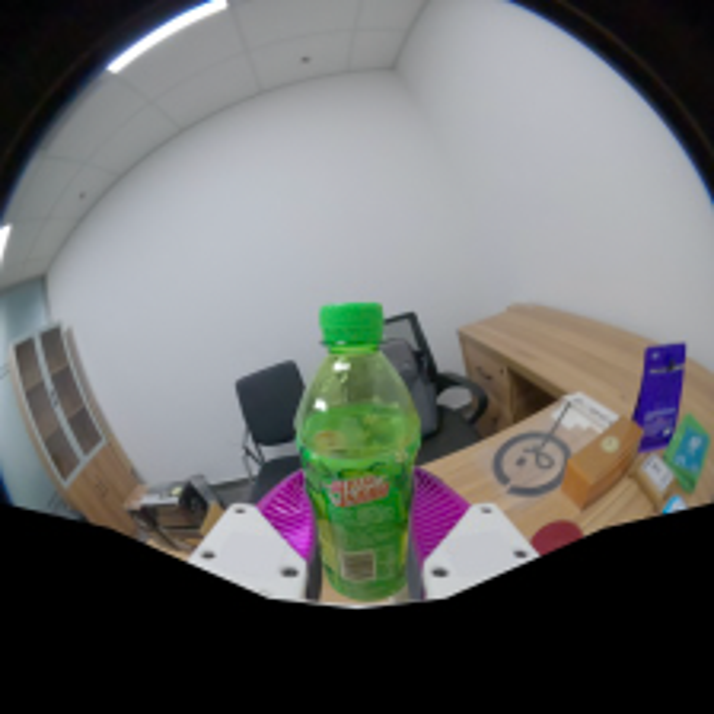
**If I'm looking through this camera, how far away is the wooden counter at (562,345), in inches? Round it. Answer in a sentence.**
From where the picture was taken, the wooden counter at (562,345) is about 28 in away.

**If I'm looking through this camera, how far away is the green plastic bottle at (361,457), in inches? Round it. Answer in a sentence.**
From where the picture was taken, the green plastic bottle at (361,457) is about 4 in away.

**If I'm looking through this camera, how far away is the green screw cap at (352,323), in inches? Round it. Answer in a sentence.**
From where the picture was taken, the green screw cap at (352,323) is about 4 in away.

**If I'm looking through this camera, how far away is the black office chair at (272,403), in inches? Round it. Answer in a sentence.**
From where the picture was taken, the black office chair at (272,403) is about 53 in away.

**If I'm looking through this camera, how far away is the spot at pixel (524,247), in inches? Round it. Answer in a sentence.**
From where the picture was taken, the spot at pixel (524,247) is about 43 in away.

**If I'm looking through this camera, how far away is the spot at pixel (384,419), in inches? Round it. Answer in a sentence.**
From where the picture was taken, the spot at pixel (384,419) is about 4 in away.

